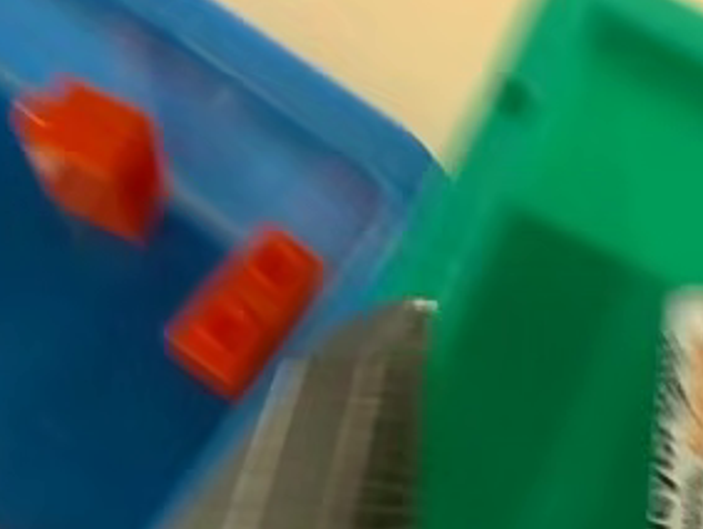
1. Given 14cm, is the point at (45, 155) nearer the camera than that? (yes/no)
No
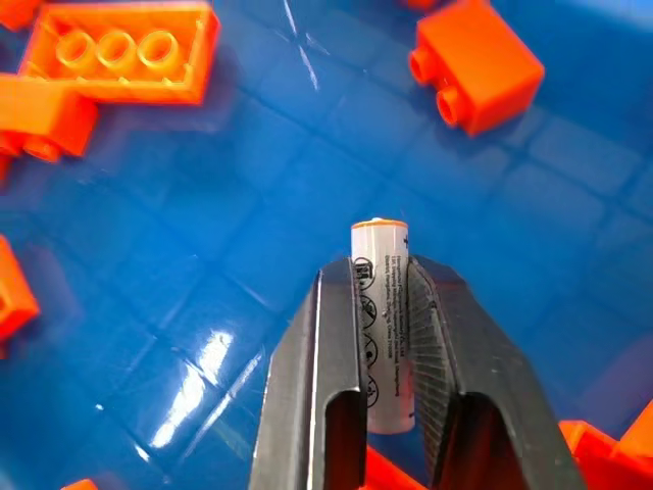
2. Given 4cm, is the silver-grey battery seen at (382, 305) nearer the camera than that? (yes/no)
No
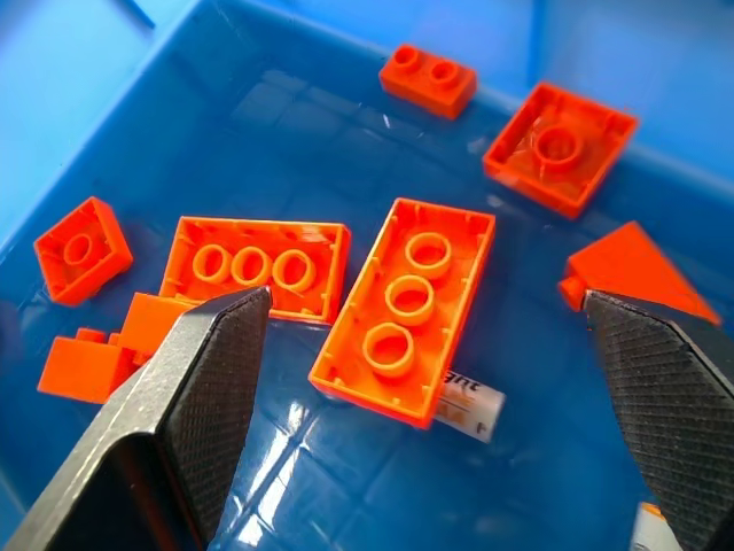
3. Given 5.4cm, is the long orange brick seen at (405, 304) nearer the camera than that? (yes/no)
No
